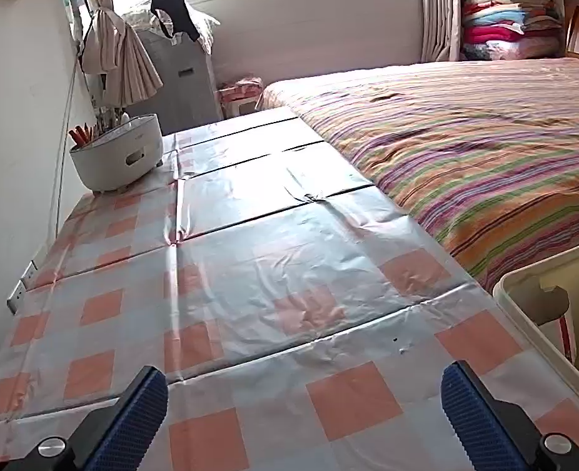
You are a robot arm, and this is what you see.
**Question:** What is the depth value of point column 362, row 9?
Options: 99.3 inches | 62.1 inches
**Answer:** 99.3 inches

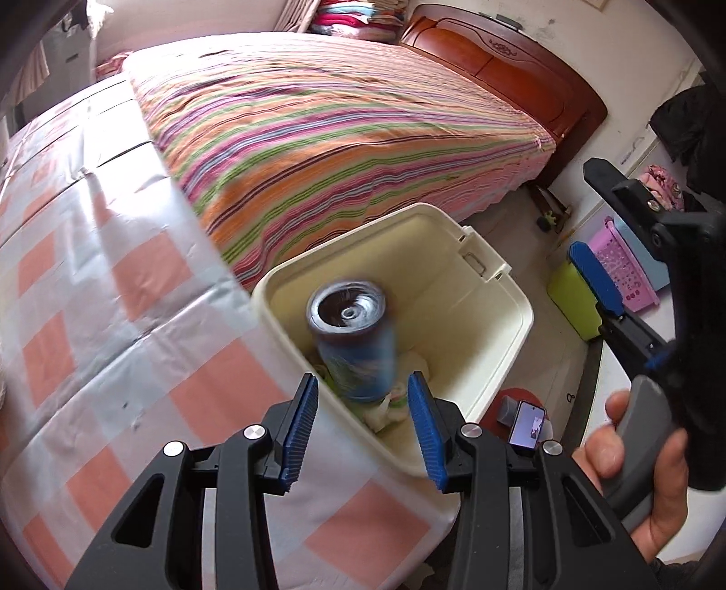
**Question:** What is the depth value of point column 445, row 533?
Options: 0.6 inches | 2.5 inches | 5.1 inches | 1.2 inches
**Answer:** 5.1 inches

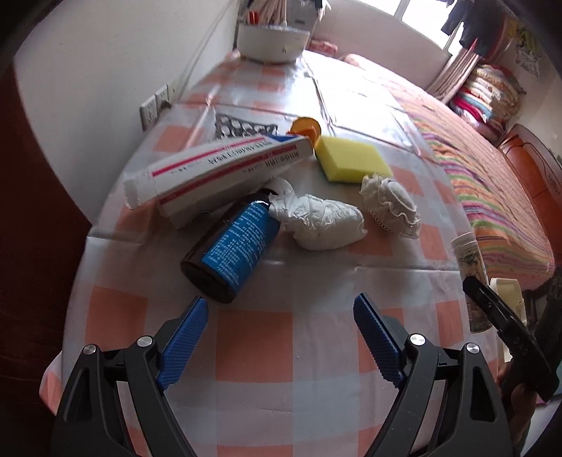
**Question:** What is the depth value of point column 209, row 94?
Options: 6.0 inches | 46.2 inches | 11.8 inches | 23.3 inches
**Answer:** 11.8 inches

